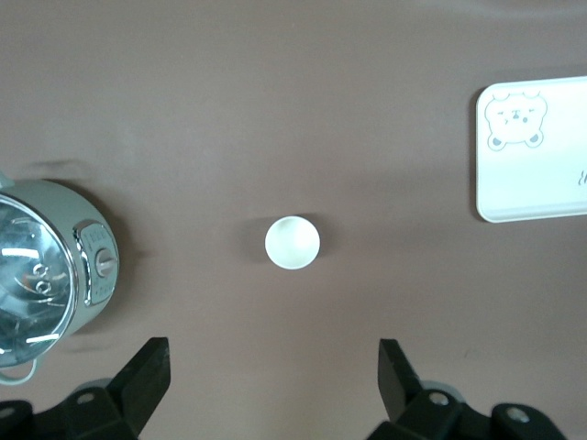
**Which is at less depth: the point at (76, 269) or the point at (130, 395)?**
the point at (130, 395)

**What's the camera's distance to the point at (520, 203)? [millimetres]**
approximately 590 mm

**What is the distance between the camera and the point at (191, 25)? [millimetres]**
approximately 535 mm

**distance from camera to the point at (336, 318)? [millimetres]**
approximately 617 mm

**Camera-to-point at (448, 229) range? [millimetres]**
approximately 598 mm

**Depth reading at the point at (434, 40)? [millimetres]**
approximately 550 mm

